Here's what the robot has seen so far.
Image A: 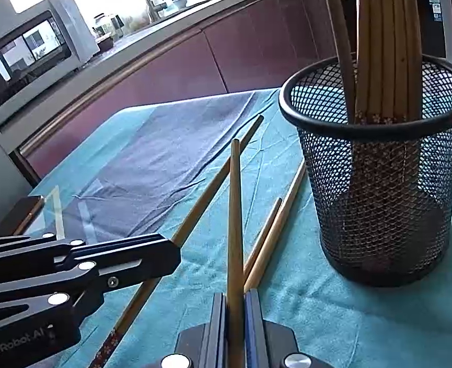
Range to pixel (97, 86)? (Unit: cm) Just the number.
71.8
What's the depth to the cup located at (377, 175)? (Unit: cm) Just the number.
11.3
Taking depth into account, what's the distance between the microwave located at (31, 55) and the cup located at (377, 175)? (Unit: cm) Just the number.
91.8
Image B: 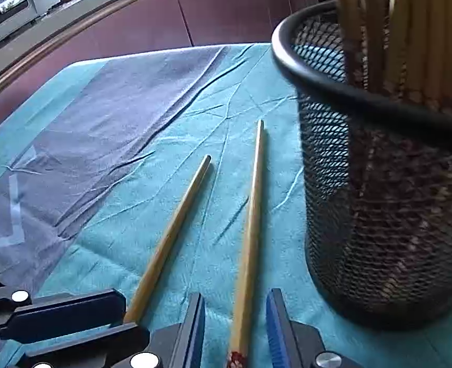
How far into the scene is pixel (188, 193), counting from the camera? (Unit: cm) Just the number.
17.2
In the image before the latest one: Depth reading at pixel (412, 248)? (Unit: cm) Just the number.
13.2
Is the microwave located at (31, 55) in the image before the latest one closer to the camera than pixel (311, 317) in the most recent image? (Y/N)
N
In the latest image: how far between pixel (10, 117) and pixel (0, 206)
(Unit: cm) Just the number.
21.4
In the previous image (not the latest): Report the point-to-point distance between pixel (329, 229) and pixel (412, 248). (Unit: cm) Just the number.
4.3
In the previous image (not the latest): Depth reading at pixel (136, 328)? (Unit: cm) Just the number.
17.9
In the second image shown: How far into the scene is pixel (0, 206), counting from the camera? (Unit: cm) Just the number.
22.6
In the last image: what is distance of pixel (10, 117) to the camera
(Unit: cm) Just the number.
37.0
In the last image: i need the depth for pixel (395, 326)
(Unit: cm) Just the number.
10.1
